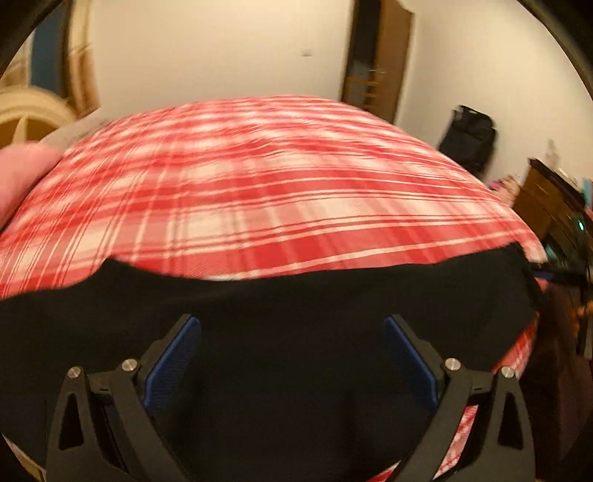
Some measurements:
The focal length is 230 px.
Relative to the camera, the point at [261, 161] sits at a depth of 405 mm.
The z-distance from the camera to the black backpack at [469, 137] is 1410 mm.
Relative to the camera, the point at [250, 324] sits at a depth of 163 mm.
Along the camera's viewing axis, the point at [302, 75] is 1805 mm out.
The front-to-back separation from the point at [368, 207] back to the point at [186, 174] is 53 mm.
